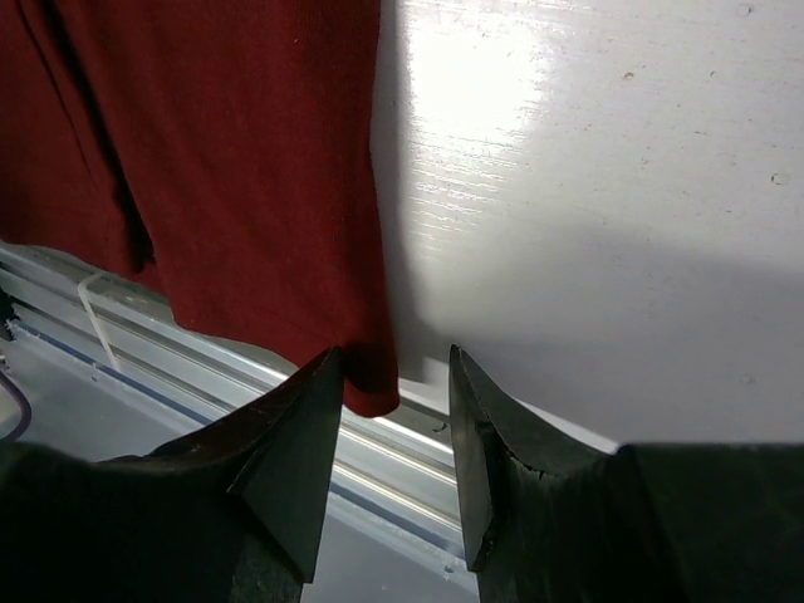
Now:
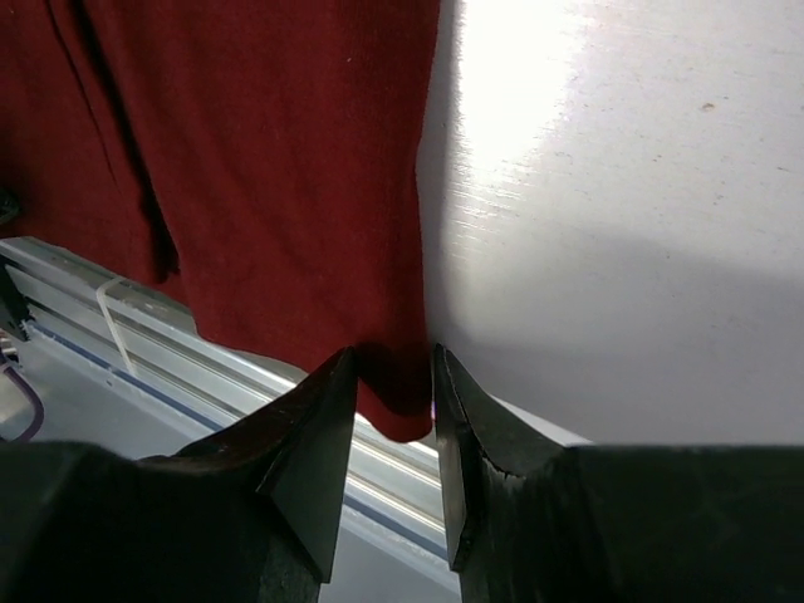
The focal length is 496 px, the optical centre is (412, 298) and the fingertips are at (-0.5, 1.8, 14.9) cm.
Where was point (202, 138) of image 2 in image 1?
[172, 127]
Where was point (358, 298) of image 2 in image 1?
[325, 277]
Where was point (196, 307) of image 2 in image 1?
[172, 295]
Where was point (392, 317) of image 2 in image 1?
[354, 294]
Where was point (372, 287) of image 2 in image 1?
[336, 265]
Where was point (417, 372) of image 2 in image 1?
[383, 350]
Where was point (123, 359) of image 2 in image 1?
[107, 354]
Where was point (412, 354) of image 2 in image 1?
[378, 332]
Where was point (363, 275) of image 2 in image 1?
[327, 254]
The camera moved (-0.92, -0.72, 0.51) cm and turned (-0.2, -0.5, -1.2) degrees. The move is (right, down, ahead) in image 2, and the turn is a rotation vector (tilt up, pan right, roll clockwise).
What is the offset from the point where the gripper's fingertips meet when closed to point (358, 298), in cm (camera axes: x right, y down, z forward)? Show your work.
Match in image 1: (325, 277)
Lens distortion: small
With the camera's turn undone = (325, 277) rotated by (0.2, 0.5, 1.2) degrees = (330, 274)
Parallax in x = 330 − 358 = -28 px
Pixels from centre = 330 − 412 = -82 px
Depth = (focal length × move right − pixels from centre × move ahead) / parallax = (496 × (-0.92) − (-82) × 0.51) / (-28) = (-456.32 − (-41.82)) / (-28) = -414.5 / (-28) = 14.8 cm
Right of the camera = (x − centre x) × depth / focal length = (358 − 412) × 14.8 / 496 = -1.6 cm
Down from the camera = (y − centre y) × depth / focal length = (298 − 298) × 14.8 / 496 = 0.0 cm
From the fingertips = (right, down, depth) − fingertips = (-1.6, 0.0, 14.8) − (-0.5, 1.8, 14.9) = (-1.1, -1.8, -0.1) cm
Would the fingertips close on that exact spot? maybe
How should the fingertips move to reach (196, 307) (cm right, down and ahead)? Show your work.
Match in image 1: (172, 295)
Lens distortion: small
With the camera's turn undone = (172, 295) rotated by (0.2, 0.5, 1.2) degrees = (177, 288)
Parallax in x = 177 − 196 = -19 px
Pixels from centre = 177 − 412 = -235 px
Depth = (focal length × move right − pixels from centre × move ahead) / parallax = (496 × (-0.92) − (-235) × 0.51) / (-19) = (-456.32 − (-119.85)) / (-19) = -336.47 / (-19) = 17.7 cm
Right of the camera = (x − centre x) × depth / focal length = (196 − 412) × 17.7 / 496 = -7.7 cm
Down from the camera = (y − centre y) × depth / focal length = (307 − 298) × 17.7 / 496 = 0.3 cm
From the fingertips = (right, down, depth) − fingertips = (-7.7, 0.3, 17.7) − (-0.5, 1.8, 14.9) = (-7.2, -1.5, 2.8) cm
Would the fingertips close on that exact spot? no
